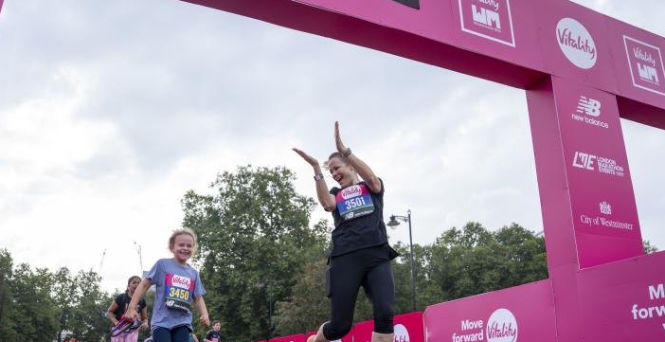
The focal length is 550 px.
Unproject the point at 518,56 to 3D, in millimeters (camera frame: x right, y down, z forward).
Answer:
(2530, -1557, 7453)

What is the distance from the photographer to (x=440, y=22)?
7.07m

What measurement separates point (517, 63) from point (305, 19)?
2986 mm

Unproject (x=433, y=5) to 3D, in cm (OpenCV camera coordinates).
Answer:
(130, -214, 710)

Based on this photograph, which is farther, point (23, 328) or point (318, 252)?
point (23, 328)

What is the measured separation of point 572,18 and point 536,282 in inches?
159

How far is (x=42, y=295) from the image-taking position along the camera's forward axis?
2071 inches

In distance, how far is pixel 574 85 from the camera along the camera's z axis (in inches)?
304

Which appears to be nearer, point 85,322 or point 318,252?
point 318,252

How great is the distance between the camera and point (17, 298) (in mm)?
50285

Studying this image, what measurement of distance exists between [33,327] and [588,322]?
54.4 meters

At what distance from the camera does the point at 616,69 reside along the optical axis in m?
8.34

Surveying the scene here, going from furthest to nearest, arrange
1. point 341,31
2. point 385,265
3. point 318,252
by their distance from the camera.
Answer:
point 318,252 > point 341,31 > point 385,265

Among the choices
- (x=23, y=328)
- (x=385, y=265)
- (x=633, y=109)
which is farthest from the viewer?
(x=23, y=328)

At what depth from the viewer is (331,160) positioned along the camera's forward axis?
4.48 m

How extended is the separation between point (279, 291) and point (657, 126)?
3019cm

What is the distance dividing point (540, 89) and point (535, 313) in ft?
10.2

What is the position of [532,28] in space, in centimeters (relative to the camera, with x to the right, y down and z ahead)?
(284, -201, 776)

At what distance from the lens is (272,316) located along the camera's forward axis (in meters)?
34.4

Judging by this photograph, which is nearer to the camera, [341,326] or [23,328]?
[341,326]

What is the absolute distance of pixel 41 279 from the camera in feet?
177

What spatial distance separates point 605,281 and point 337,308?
355 cm

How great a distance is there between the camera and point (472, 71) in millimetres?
7634
